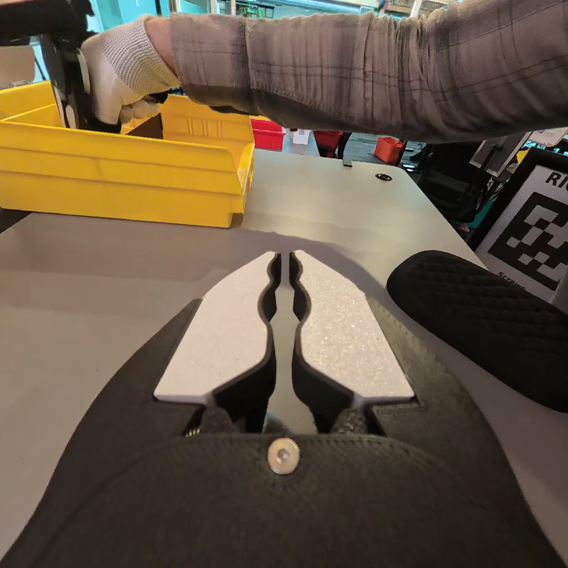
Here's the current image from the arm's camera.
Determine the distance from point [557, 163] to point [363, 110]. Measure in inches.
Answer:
Straight line: 17.4 inches.
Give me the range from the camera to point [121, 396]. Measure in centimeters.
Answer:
6.4 centimeters, roughly.
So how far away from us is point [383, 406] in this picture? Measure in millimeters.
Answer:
The camera is 62 millimeters from point [383, 406].
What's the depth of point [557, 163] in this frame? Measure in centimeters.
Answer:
Roughly 46.0 centimeters from the viewpoint.
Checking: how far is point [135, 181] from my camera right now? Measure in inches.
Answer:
Estimated at 10.9 inches.
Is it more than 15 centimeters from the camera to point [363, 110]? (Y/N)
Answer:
Y
